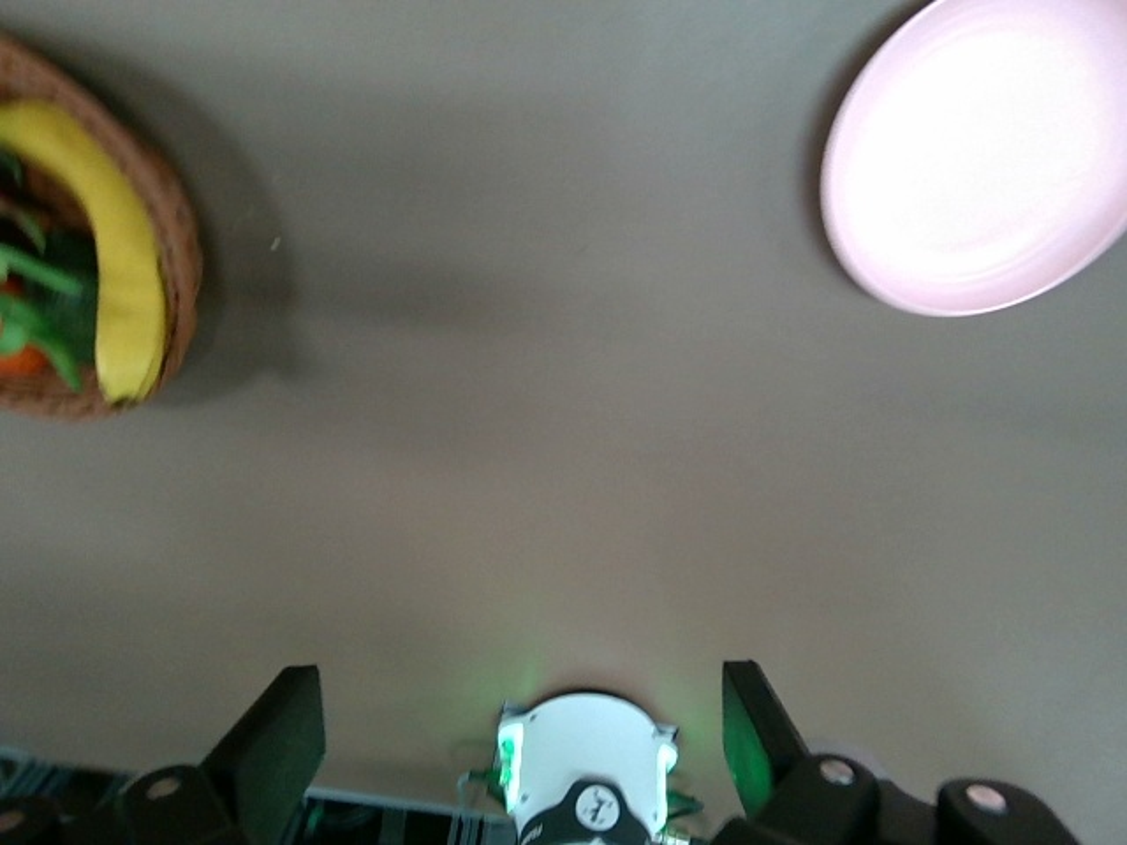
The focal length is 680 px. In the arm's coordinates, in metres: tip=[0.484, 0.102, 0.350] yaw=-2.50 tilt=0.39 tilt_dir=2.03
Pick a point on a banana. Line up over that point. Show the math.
Banana: pixel (41, 132)
Going straight down, the gripper lands at: (581, 268)
Gap right in the picture ≈ -0.298 m
Gap up in the picture ≈ 0.098 m
Picture right, in the arm's axes = (cos(yaw), sin(yaw)) = (cos(-2.50), sin(-2.50)) = (-0.801, -0.598)
Picture up, in the arm's axes = (-sin(yaw), cos(yaw)) = (0.598, -0.801)
Move = gap right * picture right + gap up * picture up = -0.298 * (-0.801, -0.598) + 0.098 * (0.598, -0.801) = (0.297, 0.100) m
Goal = tip + move = (0.484, 0.102) + (0.297, 0.100) = (0.781, 0.202) m
Length of the move = sqrt(0.297^2 + 0.100^2) = 0.313 m
Lined up already (within 0.02 m)? 0.313 >= 0.02, so no
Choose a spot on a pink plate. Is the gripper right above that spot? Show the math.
Pink plate: pixel (976, 162)
Going straight down, the gripper lands at: (581, 268)
Gap right in the picture ≈ 0.248 m
Gap up in the picture ≈ 0.070 m
Picture right, in the arm's axes = (cos(yaw), sin(yaw)) = (cos(-2.50), sin(-2.50)) = (-0.801, -0.598)
Picture up, in the arm's axes = (-sin(yaw), cos(yaw)) = (0.598, -0.801)
Move = gap right * picture right + gap up * picture up = 0.248 * (-0.801, -0.598) + 0.070 * (0.598, -0.801) = (-0.157, -0.204) m
Goal = tip + move = (0.484, 0.102) + (-0.157, -0.204) = (0.327, -0.102) m
Length of the move = sqrt((-0.157)^2 + (-0.204)^2) = 0.257 m
Lined up (within 0.02 m)? 0.257 >= 0.02, so no
